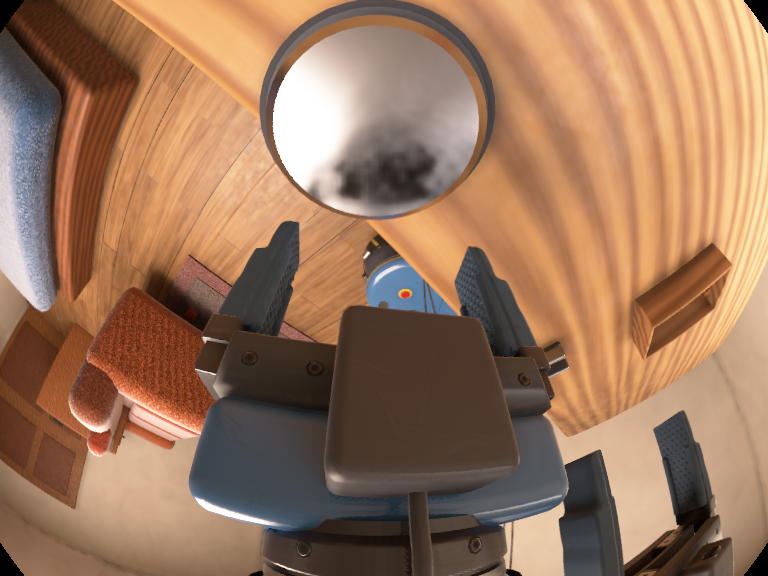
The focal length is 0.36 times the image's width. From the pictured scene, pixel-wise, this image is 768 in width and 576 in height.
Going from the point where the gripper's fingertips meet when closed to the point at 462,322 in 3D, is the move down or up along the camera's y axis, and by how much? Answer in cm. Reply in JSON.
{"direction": "down", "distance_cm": 2.7}

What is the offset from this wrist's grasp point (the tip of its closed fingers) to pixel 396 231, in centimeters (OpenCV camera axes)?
(1.1, -2.6, 6.5)

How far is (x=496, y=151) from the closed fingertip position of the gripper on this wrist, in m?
0.114

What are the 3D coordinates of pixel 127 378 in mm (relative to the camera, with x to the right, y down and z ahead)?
(-1135, 400, 808)

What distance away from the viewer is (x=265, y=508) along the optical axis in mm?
39

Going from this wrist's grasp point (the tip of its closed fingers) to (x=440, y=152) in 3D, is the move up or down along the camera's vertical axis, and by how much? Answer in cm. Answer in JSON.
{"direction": "up", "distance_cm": 4.4}

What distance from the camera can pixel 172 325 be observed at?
1.120m

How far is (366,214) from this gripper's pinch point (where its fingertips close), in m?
0.025

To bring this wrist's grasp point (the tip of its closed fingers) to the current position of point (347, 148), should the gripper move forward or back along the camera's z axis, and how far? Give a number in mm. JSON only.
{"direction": "back", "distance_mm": 39}

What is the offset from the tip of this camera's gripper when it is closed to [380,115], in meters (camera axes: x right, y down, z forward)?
(-0.001, -0.057, -0.050)

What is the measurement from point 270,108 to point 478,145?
0.102m

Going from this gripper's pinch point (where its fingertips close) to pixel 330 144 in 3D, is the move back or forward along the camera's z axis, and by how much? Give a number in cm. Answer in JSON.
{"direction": "back", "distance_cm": 4.1}

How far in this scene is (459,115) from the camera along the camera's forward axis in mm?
106

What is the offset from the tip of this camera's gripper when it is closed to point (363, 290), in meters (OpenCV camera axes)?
(-0.099, 0.032, 1.200)

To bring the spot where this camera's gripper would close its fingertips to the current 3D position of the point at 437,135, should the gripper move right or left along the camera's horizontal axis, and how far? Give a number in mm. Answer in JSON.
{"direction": "right", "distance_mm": 26}

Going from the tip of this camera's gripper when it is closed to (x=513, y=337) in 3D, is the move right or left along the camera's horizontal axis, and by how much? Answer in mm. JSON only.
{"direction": "right", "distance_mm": 53}

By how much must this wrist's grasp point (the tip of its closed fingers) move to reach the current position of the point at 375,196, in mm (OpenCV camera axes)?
(-3, -27, -21)

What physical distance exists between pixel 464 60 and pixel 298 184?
10.1cm

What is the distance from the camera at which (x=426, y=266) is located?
24.8 centimetres

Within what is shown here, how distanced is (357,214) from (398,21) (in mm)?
100
